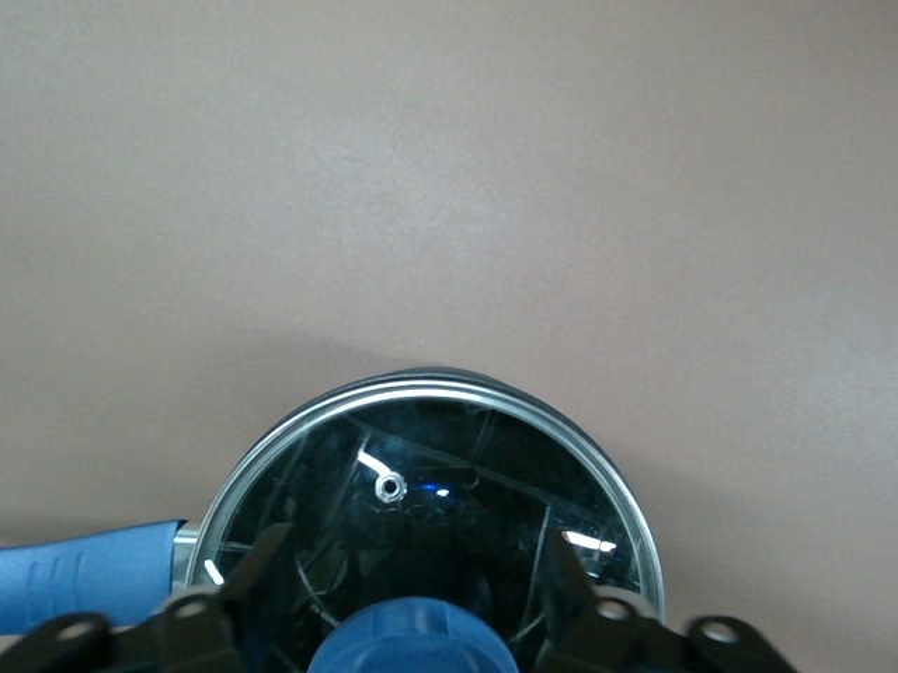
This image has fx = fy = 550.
Find the gripper-frame vertical offset from the pointing axis to the blue knob near 414,638. Tell me briefly. Answer: Shift 1.4cm down to line up.
Give the depth of the blue knob near 414,638 relative to the camera. Tell me briefly. Answer: 14.2cm or so.
